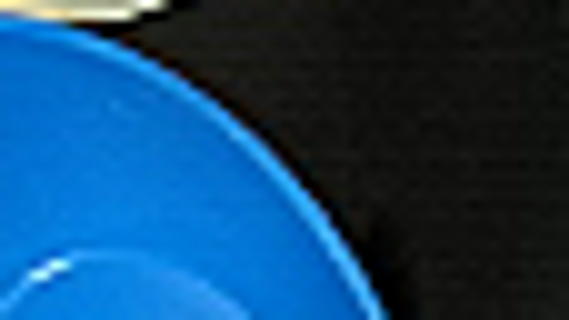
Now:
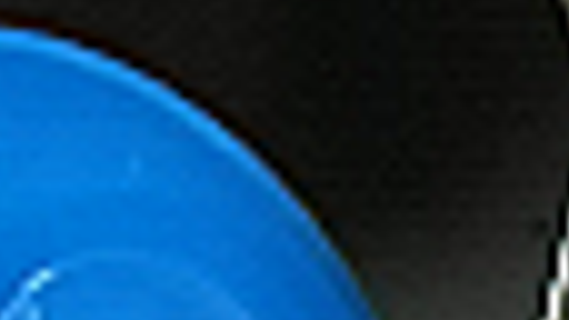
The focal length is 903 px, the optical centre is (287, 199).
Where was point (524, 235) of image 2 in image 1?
out of view
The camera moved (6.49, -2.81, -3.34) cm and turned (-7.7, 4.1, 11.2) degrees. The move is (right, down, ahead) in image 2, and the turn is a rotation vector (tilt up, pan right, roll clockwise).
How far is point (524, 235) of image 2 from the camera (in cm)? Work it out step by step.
Same point in image 1: out of view, so can't triangulate
Depth ≈ 41.1 cm
